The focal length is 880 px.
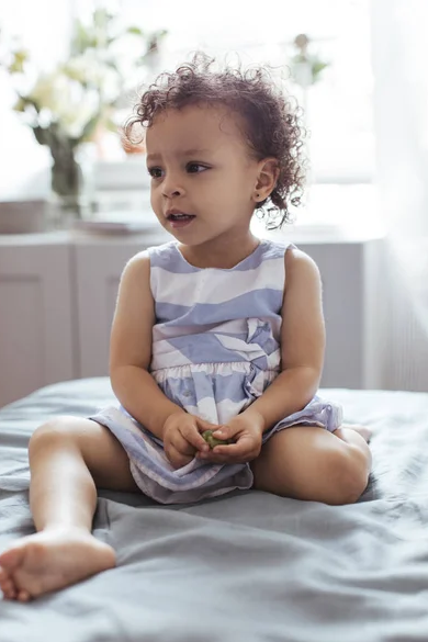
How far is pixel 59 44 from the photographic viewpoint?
8.25 feet

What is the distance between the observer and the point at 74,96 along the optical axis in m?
2.53

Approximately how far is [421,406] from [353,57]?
1200 millimetres

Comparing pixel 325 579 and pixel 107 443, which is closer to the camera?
pixel 325 579

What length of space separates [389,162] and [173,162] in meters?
0.94

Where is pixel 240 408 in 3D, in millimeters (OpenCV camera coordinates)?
(34, 109, 1102)

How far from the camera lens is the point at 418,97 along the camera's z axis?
75.1 inches

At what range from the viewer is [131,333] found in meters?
1.20

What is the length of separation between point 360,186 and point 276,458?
4.73ft

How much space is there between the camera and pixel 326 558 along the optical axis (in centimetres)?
82

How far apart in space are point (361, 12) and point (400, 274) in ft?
2.33

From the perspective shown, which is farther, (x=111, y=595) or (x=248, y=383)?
(x=248, y=383)

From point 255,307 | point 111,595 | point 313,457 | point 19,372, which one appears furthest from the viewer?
point 19,372

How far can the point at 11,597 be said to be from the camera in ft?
2.47

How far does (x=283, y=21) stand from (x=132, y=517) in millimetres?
1706

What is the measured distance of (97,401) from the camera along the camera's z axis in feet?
4.69

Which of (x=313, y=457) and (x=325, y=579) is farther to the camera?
(x=313, y=457)

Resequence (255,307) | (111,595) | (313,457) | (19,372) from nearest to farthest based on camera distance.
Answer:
(111,595), (313,457), (255,307), (19,372)

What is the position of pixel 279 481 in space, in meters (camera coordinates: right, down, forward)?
(0.08, 0.19, 1.03)

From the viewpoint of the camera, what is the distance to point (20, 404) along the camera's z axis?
4.70 ft

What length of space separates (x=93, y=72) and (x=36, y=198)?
0.38 m

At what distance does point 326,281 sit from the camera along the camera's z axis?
6.48 feet

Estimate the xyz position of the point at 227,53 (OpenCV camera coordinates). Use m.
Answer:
(0.02, -0.41, 1.36)
